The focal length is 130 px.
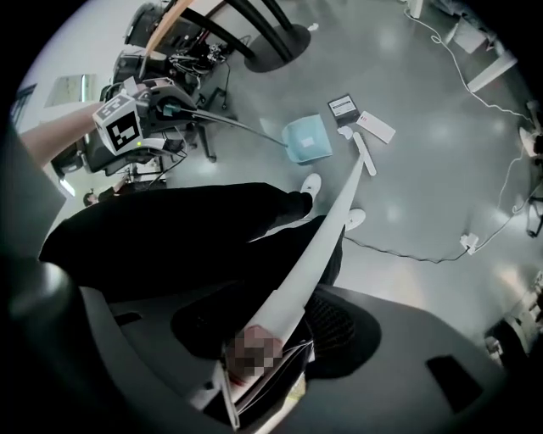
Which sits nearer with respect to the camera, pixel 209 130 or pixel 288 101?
pixel 288 101

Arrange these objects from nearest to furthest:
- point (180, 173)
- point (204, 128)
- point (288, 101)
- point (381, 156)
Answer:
point (381, 156), point (288, 101), point (204, 128), point (180, 173)

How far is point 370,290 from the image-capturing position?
765 millimetres

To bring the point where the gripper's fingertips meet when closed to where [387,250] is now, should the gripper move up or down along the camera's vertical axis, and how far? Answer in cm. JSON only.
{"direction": "down", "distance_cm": 17.4}

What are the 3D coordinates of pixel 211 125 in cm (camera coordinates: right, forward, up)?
(-64.3, 110.9, 94.5)

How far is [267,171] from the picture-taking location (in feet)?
3.091

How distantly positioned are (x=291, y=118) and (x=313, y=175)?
0.431m

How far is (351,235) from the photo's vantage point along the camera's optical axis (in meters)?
0.762

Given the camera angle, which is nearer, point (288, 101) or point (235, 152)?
point (288, 101)

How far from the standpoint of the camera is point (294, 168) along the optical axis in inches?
32.86

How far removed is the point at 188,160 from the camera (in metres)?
1.475

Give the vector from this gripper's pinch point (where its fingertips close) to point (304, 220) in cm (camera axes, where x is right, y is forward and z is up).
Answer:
(23.2, 80.2, 1.6)

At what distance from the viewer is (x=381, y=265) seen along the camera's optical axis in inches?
27.31

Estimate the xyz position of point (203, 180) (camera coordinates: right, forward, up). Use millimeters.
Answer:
(-834, 1396, 416)

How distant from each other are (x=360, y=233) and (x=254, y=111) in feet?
3.903

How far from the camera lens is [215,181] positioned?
1277mm

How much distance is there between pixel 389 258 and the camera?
2.153ft

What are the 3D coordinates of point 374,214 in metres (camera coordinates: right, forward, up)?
(0.615, 0.657, 0.010)

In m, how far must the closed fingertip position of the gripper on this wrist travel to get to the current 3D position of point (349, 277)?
1.027

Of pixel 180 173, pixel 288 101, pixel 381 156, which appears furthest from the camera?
pixel 180 173

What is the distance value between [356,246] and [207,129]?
5.778 feet

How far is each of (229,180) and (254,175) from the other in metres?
0.306

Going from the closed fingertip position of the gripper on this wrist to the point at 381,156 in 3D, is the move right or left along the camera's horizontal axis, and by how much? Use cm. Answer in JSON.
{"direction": "right", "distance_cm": 61.4}

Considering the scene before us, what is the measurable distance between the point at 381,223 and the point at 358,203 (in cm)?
19.2

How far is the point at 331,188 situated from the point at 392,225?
0.452 meters

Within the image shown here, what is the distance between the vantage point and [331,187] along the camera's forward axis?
752 mm

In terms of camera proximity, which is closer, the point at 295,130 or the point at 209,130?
the point at 295,130
